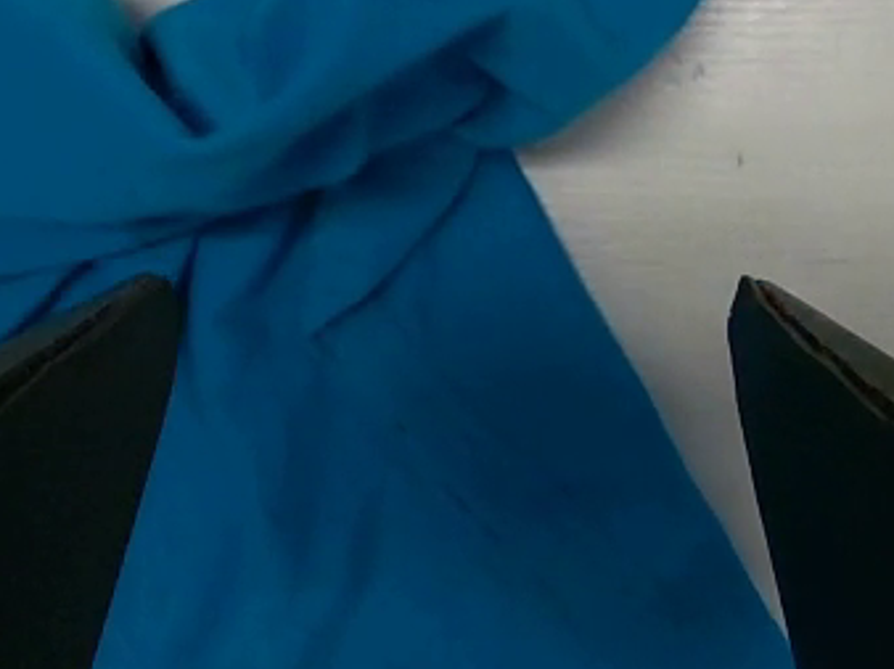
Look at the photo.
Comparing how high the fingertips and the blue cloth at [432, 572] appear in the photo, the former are higher.
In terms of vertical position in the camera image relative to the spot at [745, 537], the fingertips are further up.
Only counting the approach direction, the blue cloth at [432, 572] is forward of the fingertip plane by 1.0 cm.
